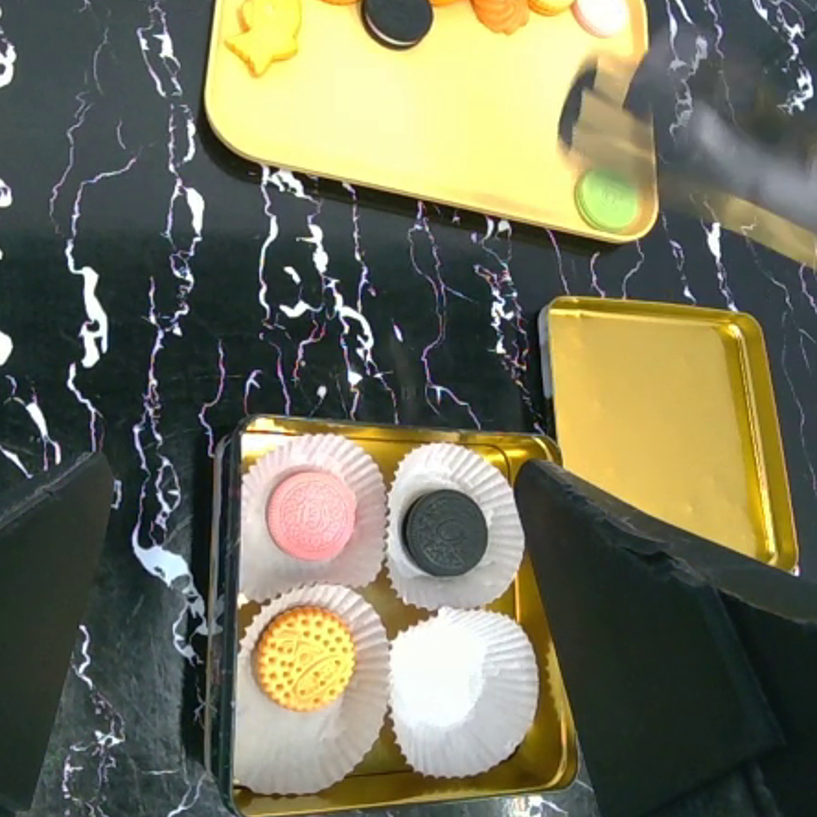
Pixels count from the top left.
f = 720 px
With a gradient filter shading the lower part of the frame, which of the orange cookie located at (306,661) or the black cookie located at (444,529) receives heavier shading?
The orange cookie
If I'm looking into the lens and want the black cookie located at (444,529) moved next to the orange cookie located at (306,661), do I move it to my left or right?
Right
If a vertical line through the gripper splits the frame and I delete the piece lacking the black cookie located at (444,529), is it the right or left piece that gets deleted?
Left
